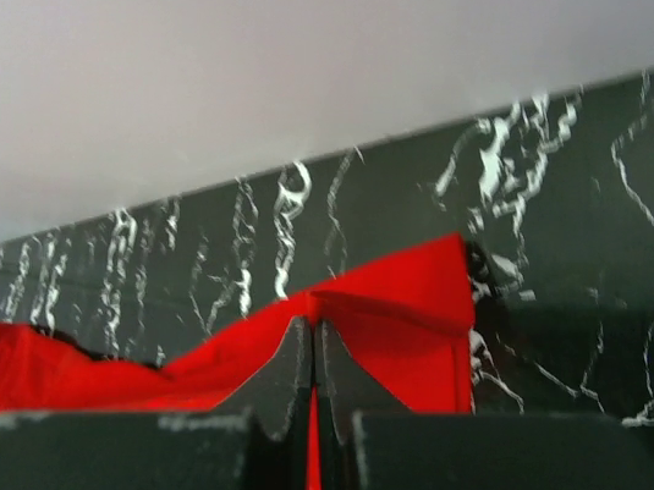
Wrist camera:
| pixel column 599, row 411 range from camera (centimetres) | 18.0 |
| pixel column 553, row 43 depth (from camera) (centimetres) | 18.7 |
| camera range to pixel column 416, row 237 (centimetres) | 24.7 |
